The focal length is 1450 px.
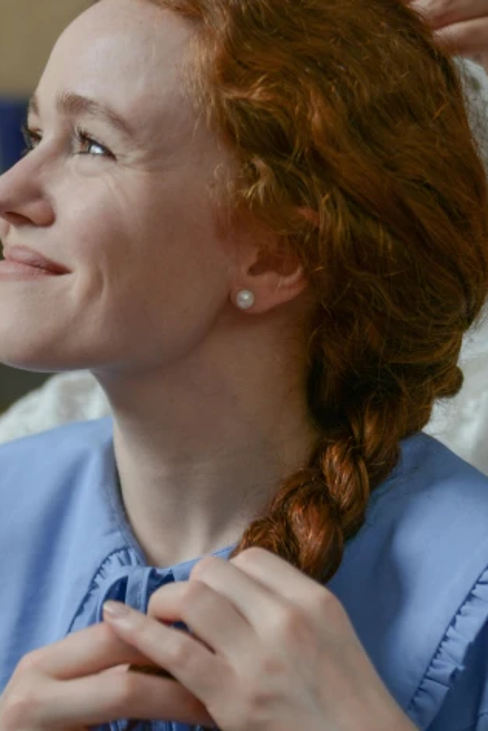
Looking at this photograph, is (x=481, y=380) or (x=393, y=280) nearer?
(x=393, y=280)

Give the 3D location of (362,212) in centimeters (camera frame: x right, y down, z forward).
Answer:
(7, -9, 90)

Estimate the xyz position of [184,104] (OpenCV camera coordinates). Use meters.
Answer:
(-0.04, -0.16, 0.88)

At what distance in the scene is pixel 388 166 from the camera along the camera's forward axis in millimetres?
900

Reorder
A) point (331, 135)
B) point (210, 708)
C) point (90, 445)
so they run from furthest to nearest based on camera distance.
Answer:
1. point (90, 445)
2. point (331, 135)
3. point (210, 708)

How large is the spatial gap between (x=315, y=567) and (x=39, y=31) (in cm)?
220

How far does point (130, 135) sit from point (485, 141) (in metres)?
0.40

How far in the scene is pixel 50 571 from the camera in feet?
3.24

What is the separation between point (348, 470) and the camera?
897mm

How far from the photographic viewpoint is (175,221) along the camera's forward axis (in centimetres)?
87

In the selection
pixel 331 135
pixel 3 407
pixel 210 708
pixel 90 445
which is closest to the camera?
pixel 210 708

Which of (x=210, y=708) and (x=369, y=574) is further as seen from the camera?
(x=369, y=574)

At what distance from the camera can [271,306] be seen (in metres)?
0.91

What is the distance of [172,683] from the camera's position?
2.50ft

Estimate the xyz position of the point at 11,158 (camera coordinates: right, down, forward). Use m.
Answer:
(-0.44, -0.39, 2.78)

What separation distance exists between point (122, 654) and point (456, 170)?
0.38 meters

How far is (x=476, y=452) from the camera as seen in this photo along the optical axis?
42.2 inches

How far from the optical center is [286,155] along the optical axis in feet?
2.91

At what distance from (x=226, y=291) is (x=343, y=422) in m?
0.12

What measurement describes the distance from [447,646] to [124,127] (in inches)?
14.2

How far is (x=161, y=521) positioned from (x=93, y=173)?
228 millimetres

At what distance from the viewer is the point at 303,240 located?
89 cm

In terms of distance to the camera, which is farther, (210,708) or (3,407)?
(3,407)
